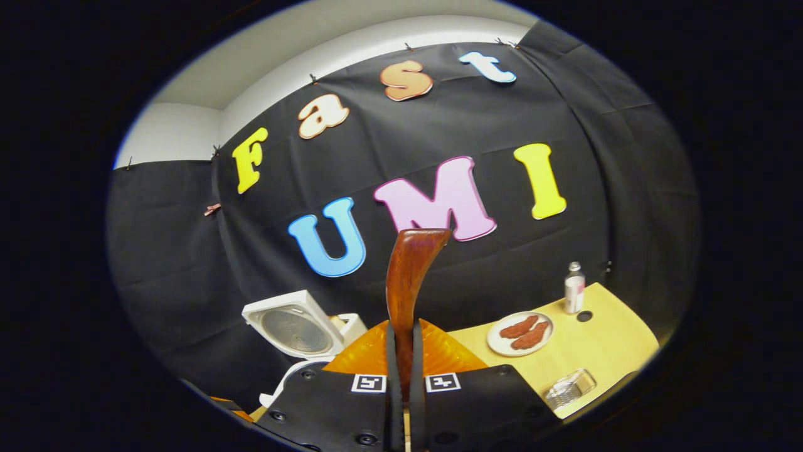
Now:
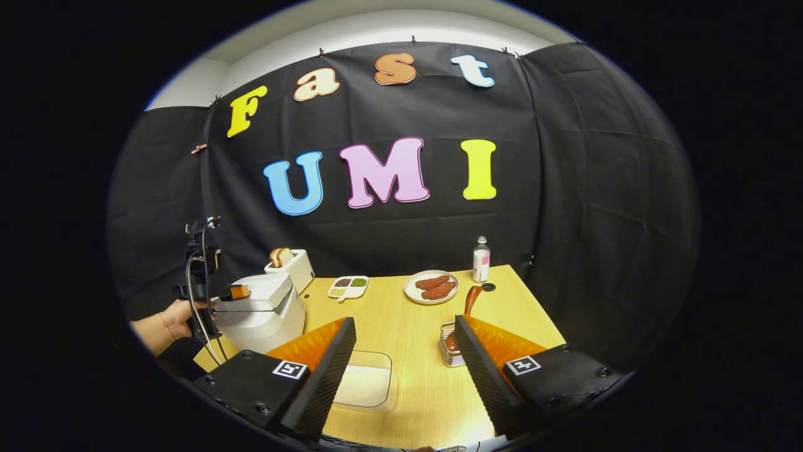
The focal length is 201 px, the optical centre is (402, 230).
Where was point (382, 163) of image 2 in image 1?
[430, 197]
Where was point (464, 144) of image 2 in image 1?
[517, 153]
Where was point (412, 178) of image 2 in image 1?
[471, 209]
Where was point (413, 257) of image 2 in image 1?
[486, 300]
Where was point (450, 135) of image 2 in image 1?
[498, 145]
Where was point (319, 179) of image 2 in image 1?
[356, 231]
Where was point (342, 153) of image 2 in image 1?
[377, 194]
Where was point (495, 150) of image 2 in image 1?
[551, 152]
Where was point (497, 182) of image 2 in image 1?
[563, 190]
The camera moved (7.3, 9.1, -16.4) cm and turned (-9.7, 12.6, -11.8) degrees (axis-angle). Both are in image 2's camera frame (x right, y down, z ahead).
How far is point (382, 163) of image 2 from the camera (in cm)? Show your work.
Same point in image 1: (430, 197)
Lens distortion: too large to triangulate
Depth by eye ≈ 80.4 cm
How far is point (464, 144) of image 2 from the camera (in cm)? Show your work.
Same point in image 1: (517, 153)
Lens distortion: too large to triangulate
Depth by eye ≈ 77.7 cm
